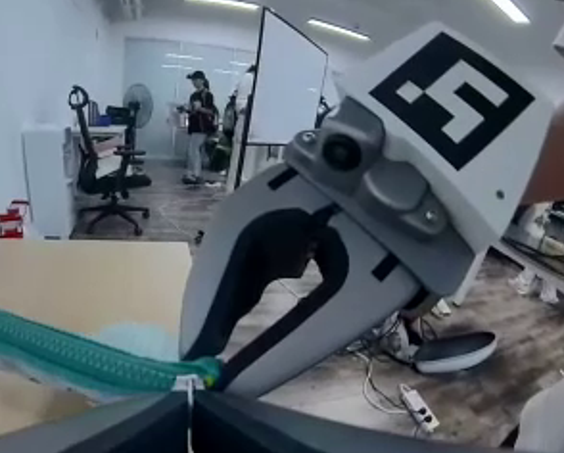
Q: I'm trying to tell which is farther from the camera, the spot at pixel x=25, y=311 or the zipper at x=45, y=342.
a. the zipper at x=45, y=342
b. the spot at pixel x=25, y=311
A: b
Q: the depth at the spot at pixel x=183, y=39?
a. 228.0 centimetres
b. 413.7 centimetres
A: b
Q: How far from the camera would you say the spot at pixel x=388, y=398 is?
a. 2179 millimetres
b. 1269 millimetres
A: b
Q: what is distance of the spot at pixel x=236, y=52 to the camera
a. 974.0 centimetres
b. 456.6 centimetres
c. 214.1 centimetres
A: b
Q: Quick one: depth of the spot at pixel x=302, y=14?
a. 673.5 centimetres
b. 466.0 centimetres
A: b
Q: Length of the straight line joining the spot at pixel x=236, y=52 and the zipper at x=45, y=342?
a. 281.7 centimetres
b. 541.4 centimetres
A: b
